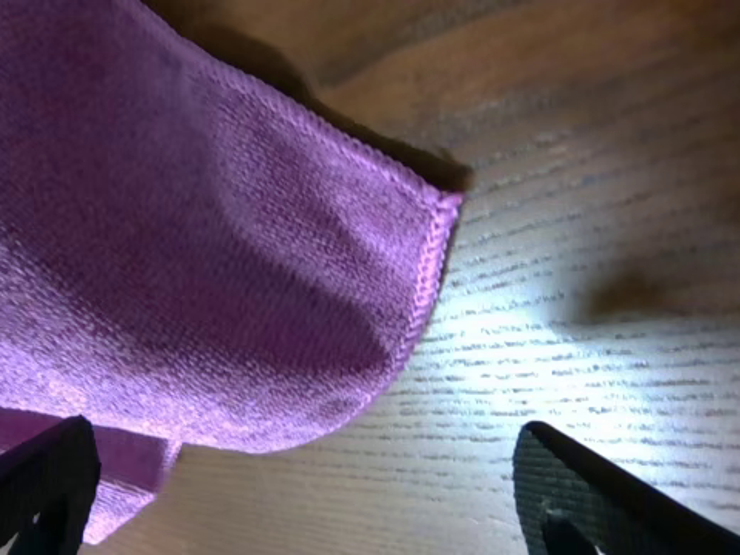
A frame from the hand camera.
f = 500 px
To line the gripper up with the cloth located at (117,248), it should move 0.040 metres to the left and 0.031 metres up.
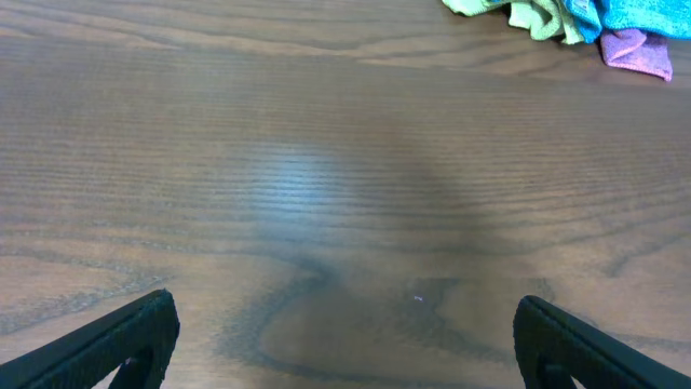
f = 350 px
To line the gripper up with the cloth located at (634,49), it should move 0.265 metres to the right and 0.059 metres up.
